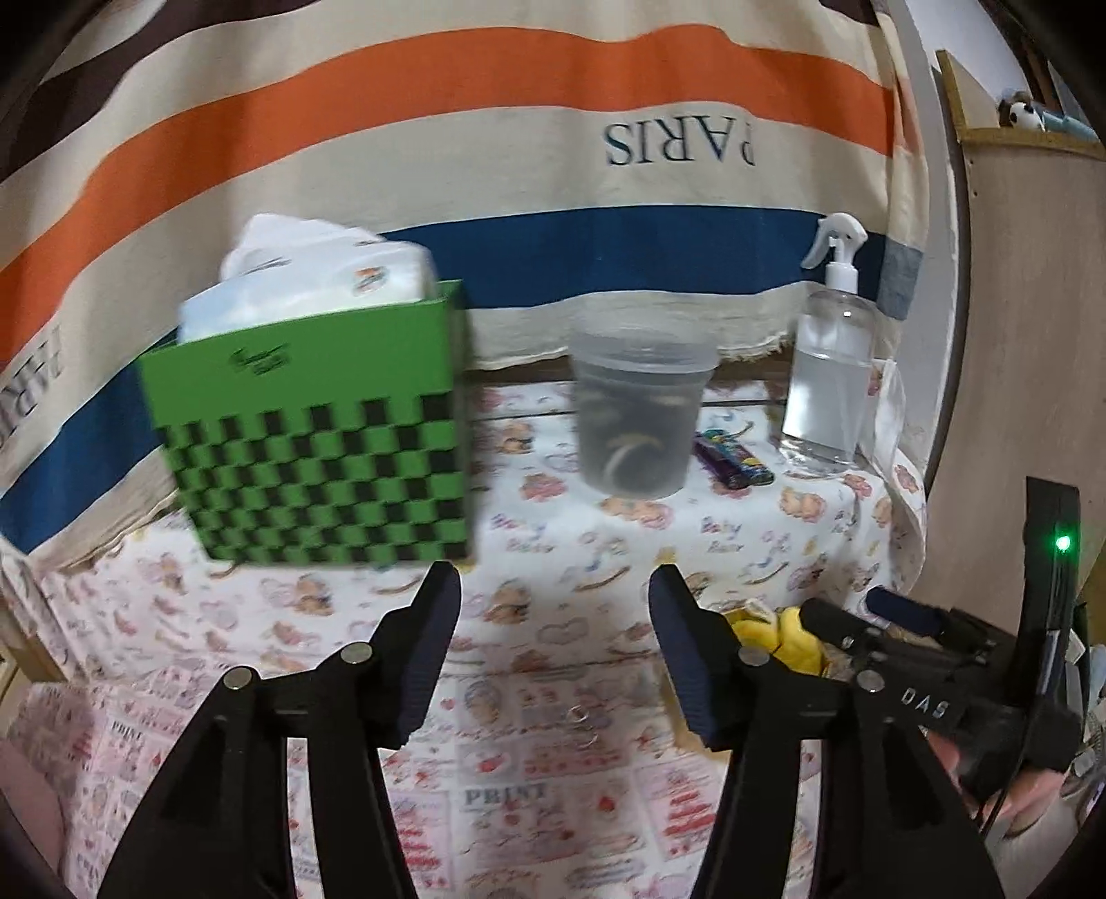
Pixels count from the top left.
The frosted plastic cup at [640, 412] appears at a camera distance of 245 mm.
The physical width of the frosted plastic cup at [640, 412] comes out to 83 mm.
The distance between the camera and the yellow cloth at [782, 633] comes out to 268 mm.
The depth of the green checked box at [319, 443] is 175 mm.
